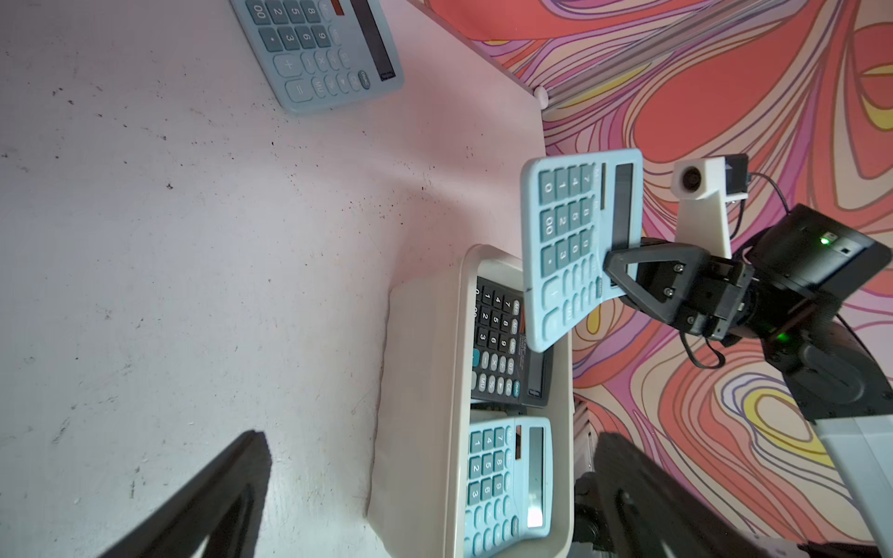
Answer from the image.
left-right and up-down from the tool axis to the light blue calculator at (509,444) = right 6.6cm; down 21.7cm
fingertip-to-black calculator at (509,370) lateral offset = right 6.9cm
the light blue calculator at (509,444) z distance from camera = 33.6cm
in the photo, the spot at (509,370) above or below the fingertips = above
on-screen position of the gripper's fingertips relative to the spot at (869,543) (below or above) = above
